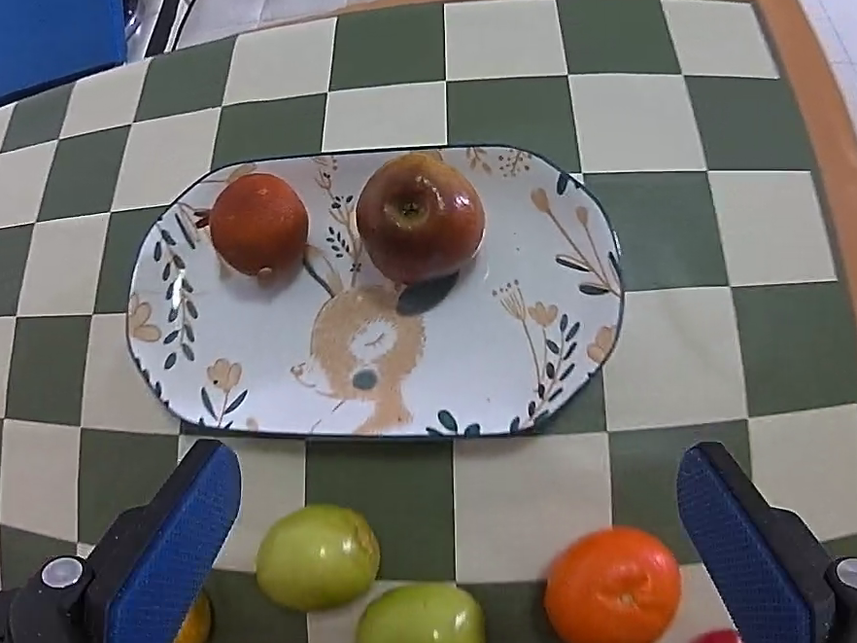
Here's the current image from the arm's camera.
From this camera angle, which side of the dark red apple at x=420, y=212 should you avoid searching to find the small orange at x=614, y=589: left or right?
left
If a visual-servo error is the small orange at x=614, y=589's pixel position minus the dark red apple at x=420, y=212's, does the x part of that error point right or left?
right
